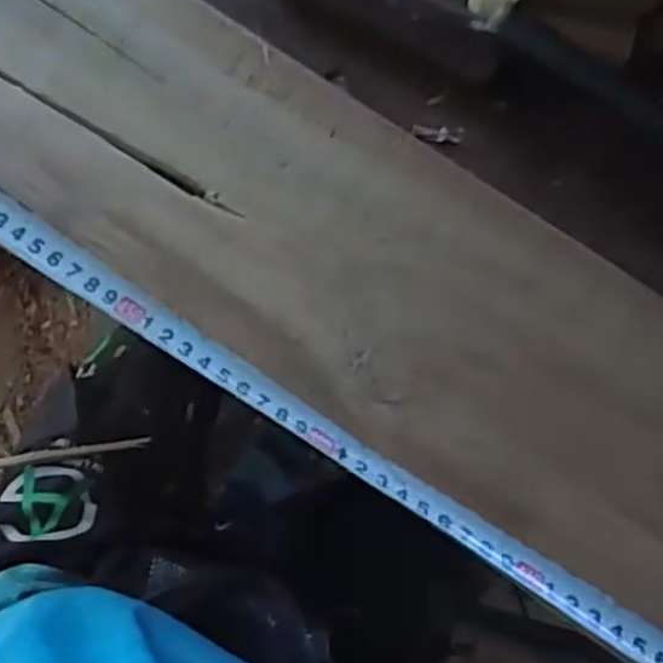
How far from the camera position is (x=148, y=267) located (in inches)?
13.61

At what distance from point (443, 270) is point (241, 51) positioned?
0.463ft

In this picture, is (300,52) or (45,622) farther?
(300,52)

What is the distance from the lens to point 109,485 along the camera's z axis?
1.666 feet

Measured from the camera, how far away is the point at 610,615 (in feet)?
1.162

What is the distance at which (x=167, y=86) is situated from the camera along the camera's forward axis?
0.372 m

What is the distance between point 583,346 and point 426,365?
0.245ft

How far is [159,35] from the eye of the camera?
0.375m

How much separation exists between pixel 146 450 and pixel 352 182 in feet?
0.839

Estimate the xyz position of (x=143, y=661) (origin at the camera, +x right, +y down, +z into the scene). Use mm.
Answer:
(-84, 147, 339)

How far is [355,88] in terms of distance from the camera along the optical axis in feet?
1.413

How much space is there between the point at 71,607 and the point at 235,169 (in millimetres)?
225

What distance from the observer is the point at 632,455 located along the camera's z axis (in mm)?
405

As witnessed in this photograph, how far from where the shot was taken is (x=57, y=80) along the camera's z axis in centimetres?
35.5

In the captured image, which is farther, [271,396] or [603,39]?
[603,39]

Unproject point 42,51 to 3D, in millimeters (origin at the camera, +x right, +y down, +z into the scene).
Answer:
(-136, -131, 356)

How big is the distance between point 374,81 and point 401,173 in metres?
0.065

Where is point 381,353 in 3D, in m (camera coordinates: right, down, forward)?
(0.019, 0.011, 0.377)

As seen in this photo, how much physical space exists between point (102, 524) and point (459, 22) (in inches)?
13.81

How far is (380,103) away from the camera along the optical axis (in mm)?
432
